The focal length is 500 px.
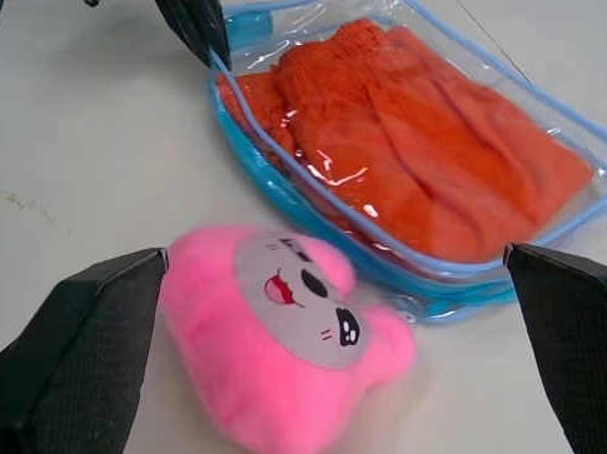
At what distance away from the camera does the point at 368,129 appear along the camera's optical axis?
28.4cm

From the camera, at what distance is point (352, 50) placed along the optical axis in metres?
0.32

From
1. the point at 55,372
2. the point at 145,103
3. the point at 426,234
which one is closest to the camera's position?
the point at 55,372

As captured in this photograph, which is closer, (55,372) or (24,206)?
(55,372)

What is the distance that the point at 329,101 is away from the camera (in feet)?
0.96

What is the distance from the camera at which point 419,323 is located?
0.765 feet

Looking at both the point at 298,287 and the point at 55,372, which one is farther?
the point at 298,287

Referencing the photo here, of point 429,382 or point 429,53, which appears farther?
point 429,53

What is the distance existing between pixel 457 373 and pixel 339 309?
76mm

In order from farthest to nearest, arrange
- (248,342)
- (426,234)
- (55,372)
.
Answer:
1. (426,234)
2. (248,342)
3. (55,372)

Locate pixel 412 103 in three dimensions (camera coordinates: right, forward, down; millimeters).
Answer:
(67, 301, -76)

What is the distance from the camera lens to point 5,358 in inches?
2.43

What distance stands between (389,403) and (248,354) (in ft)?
0.26

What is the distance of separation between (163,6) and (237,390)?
0.24 meters

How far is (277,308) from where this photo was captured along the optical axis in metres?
0.17

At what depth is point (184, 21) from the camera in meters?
0.30

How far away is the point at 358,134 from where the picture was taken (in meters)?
0.28

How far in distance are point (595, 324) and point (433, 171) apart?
20.7 centimetres

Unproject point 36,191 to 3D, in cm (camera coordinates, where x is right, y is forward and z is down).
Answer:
(-14.4, 27.1, -1.9)

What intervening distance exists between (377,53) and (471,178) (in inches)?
4.38

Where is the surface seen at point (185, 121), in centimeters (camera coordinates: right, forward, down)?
(-7.3, 31.2, -6.6)

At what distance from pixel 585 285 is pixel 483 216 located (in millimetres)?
189

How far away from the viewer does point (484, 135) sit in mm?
294
